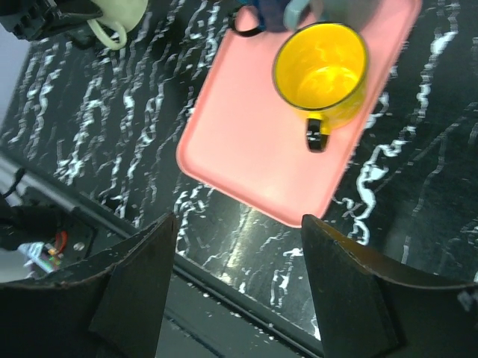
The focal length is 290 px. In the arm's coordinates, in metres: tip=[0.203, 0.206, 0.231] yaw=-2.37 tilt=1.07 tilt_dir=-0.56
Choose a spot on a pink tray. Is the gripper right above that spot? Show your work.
Pink tray: pixel (243, 145)
Spot straight below the gripper: (314, 223)
Error right in the picture ≈ -0.087 m
Error up in the picture ≈ 0.104 m
Picture right, in the arm's axes = (cos(yaw), sin(yaw)) = (cos(-2.37), sin(-2.37)) = (-0.717, -0.697)
Picture up, in the arm's axes = (-sin(yaw), cos(yaw)) = (0.697, -0.717)
Move = error right · picture right + error up · picture up = -0.087 · (-0.717, -0.697) + 0.104 · (0.697, -0.717) = (0.135, -0.014) m
Goal = tip + move = (0.203, 0.206) + (0.135, -0.014) = (0.338, 0.192) m
Length of the move = √(0.135² + (-0.014)²) = 0.136 m
Lined up (within 0.02 m)? 0.136 ≥ 0.02, so no
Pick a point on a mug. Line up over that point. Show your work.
Mug: pixel (321, 65)
Spot straight below the gripper: (314, 223)
Error right in the picture ≈ 0.022 m
Error up in the picture ≈ 0.184 m
Picture right, in the arm's axes = (cos(yaw), sin(yaw)) = (cos(-2.37), sin(-2.37)) = (-0.717, -0.697)
Picture up, in the arm's axes = (-sin(yaw), cos(yaw)) = (0.697, -0.717)
Move = error right · picture right + error up · picture up = 0.022 · (-0.717, -0.697) + 0.184 · (0.697, -0.717) = (0.112, -0.147) m
Goal = tip + move = (0.203, 0.206) + (0.112, -0.147) = (0.315, 0.059) m
Length of the move = √(0.112² + (-0.147)²) = 0.185 m
Lined up before moving (within 0.02 m)? 0.185 ≥ 0.02, so no
